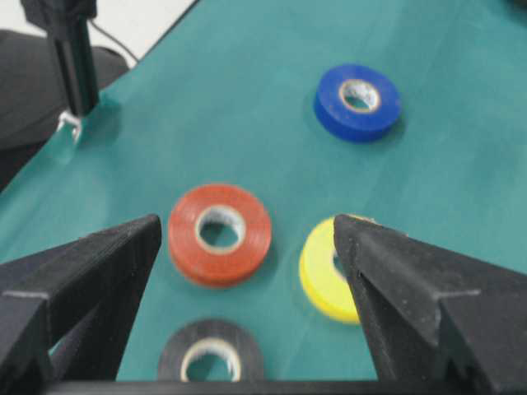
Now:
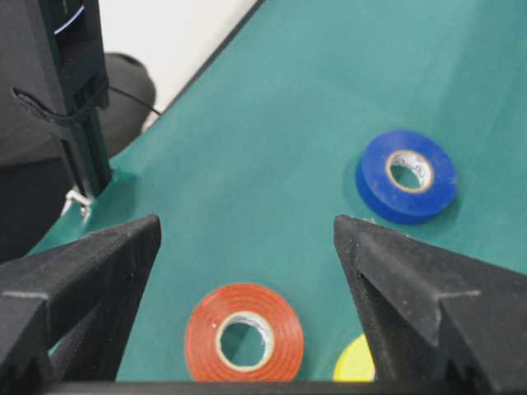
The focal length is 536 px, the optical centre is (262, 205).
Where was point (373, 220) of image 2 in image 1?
[330, 139]
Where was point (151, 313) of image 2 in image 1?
[138, 214]
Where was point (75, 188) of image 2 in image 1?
[67, 109]
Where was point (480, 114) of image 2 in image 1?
[421, 54]
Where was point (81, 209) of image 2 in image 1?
[73, 130]
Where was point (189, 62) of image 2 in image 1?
[163, 15]
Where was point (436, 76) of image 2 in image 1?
[381, 24]
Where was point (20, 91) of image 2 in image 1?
out of view
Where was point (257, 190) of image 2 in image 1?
[227, 116]
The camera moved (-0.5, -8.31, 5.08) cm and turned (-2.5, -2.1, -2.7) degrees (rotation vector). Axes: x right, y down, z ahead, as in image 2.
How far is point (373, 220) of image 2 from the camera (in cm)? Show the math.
Match in image 1: (330, 139)
Lens distortion: small
Without the rotation = (330, 139) rotated by (2.5, 2.1, 2.7) degrees = (354, 118)
Shift in y = 118 - 220 = -102 px
Pixels from centre = 118 - 205 = -87 px
Depth = (focal length * move down - pixels from centre * move ahead) / shift = (536 * (-8.31) - (-87) * 5.08) / (-102) = (-4454.16 - (-441.96)) / (-102) = -4012.2 / (-102) = 39.3 cm
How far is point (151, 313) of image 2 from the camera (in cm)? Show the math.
Match in image 1: (138, 214)
Lens distortion: small
Without the rotation = (138, 214) rotated by (2.5, 2.1, 2.7) degrees = (159, 185)
Shift in y = 185 - 313 = -128 px
Pixels from centre = 185 - 205 = -20 px
Depth = (focal length * move down - pixels from centre * move ahead) / shift = (536 * (-8.31) - (-20) * 5.08) / (-128) = (-4454.16 - (-101.6)) / (-128) = -4352.56 / (-128) = 34.0 cm
